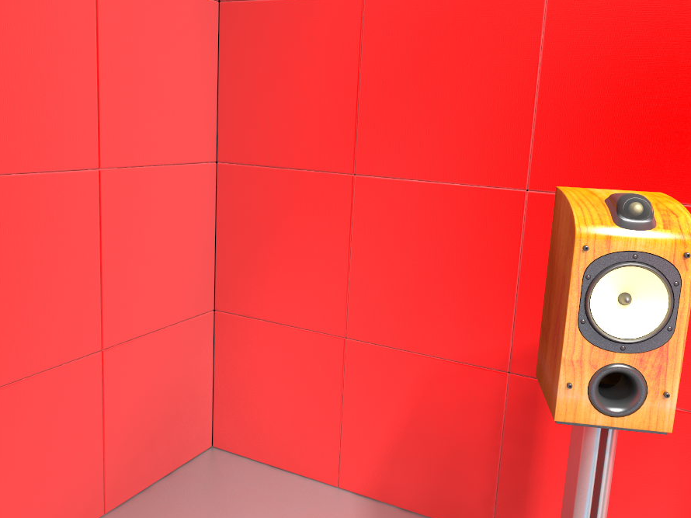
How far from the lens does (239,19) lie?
2102 mm

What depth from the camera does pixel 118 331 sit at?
1.94 m

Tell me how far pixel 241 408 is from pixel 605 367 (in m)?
1.41

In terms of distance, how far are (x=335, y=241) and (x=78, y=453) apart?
0.93m

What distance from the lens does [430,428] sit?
2.03m

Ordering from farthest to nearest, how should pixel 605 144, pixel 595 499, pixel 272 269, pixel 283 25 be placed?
pixel 272 269, pixel 283 25, pixel 605 144, pixel 595 499

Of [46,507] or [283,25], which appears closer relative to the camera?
[46,507]

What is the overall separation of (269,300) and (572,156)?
1.03m

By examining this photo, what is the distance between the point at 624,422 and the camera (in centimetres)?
124

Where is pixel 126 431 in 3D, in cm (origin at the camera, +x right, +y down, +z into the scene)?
(-65, 51, 203)

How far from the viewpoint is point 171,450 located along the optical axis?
7.30 ft

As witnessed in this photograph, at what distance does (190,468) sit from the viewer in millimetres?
2279

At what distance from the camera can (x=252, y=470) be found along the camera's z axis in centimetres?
229

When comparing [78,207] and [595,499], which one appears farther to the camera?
[78,207]

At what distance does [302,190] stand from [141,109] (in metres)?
0.52

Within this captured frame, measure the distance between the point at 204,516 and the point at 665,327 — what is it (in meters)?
1.42

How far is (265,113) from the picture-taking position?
2115mm

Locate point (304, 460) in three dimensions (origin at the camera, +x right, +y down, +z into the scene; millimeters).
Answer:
(-133, 655, 2255)

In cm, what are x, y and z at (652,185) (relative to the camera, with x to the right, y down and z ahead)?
(73, -17, 166)

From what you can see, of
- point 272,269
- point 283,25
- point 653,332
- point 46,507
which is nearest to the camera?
point 653,332

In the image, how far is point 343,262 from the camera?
6.80ft

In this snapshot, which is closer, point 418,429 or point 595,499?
point 595,499

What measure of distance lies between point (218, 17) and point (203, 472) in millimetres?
1465
